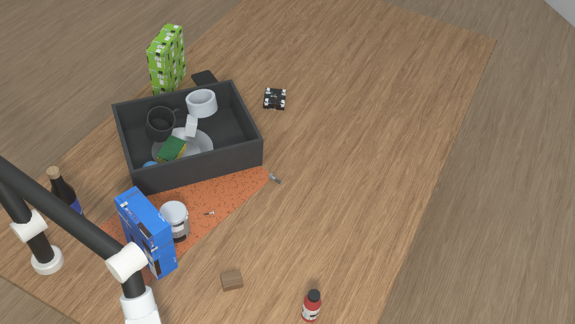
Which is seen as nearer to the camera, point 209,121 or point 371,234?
point 371,234

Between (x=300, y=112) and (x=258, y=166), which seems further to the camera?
(x=300, y=112)

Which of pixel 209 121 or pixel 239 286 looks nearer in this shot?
pixel 239 286

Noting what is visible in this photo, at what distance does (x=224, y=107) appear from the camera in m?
1.782

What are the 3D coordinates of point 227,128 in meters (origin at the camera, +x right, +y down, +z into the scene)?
(-0.205, -0.113, 1.723)

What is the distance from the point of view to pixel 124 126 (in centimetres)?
166.6

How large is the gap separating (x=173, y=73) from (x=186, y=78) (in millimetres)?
105

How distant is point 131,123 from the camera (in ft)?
5.477

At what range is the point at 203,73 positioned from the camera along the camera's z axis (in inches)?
74.68

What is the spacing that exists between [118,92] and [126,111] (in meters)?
1.236

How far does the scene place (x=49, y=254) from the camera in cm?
130.0

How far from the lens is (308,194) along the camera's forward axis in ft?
5.139

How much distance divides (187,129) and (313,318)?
2.350 ft

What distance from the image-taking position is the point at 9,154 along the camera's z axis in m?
2.426

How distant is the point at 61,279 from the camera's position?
1.322 metres

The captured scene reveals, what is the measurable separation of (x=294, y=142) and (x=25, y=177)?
34.05 inches

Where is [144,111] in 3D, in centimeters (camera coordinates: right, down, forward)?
(-46.9, -16.5, 165.2)
